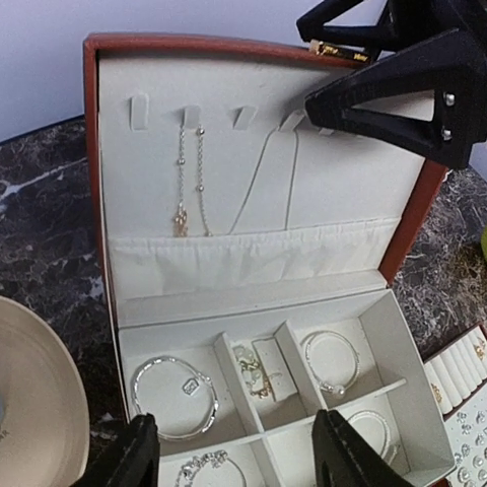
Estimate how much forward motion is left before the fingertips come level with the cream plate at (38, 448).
Something like 5.7 cm.
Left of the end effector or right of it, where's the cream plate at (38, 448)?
Hmm, left.
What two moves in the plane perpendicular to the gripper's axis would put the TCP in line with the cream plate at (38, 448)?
It's 14.2 cm left and 12.9 cm down in the gripper's frame.
